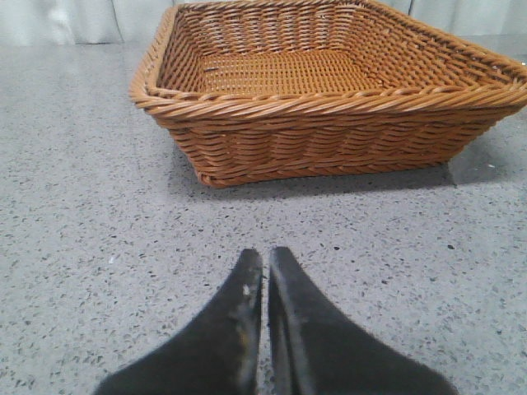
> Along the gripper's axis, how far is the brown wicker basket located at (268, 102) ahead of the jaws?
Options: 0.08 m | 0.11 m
0.11 m
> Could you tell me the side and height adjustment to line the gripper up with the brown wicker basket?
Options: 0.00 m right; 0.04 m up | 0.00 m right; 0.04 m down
0.00 m right; 0.04 m up
